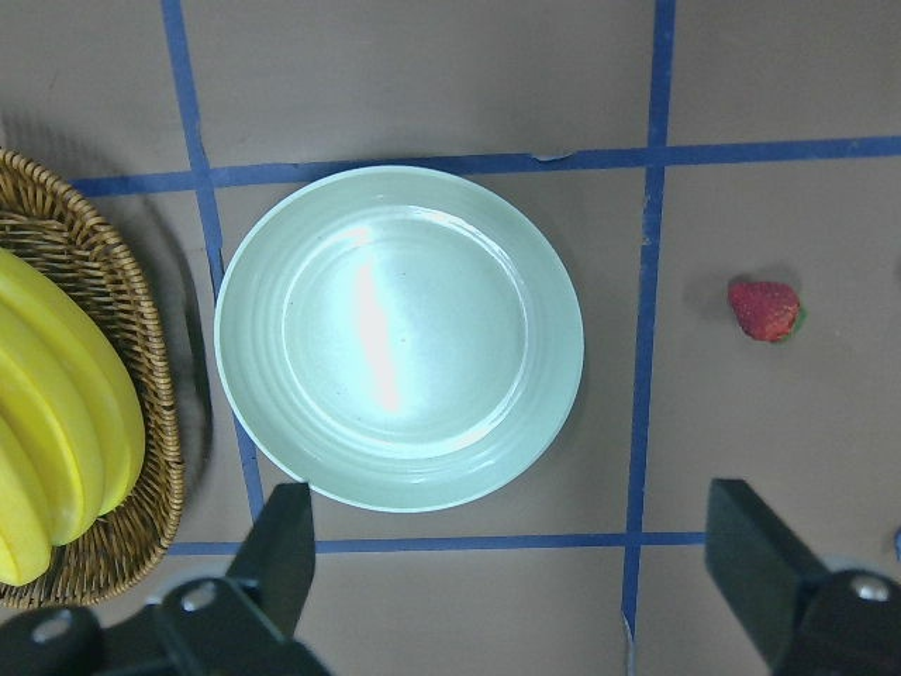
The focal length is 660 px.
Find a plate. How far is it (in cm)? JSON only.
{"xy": [399, 320], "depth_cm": 36.4}
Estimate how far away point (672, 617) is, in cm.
44.0
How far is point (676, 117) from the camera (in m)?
0.331
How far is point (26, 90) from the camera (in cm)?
33.3
